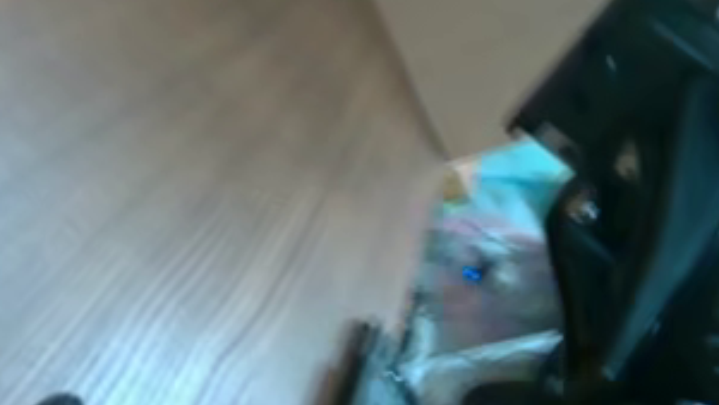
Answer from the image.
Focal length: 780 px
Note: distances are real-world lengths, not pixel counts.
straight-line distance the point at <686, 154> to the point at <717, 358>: 4.5 centimetres
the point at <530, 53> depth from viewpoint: 86.5 centimetres
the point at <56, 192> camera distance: 37.9 centimetres
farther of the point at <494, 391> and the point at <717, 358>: The point at <494, 391>
